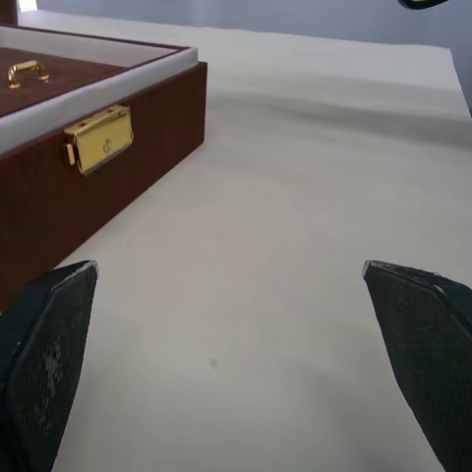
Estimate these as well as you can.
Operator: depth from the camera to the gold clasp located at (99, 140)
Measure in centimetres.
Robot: 15.1 cm
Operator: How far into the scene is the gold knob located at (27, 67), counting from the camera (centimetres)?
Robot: 15.2 cm
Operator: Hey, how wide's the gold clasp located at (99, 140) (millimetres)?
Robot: 18 mm
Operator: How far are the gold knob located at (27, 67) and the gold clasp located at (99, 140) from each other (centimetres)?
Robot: 4.1 cm
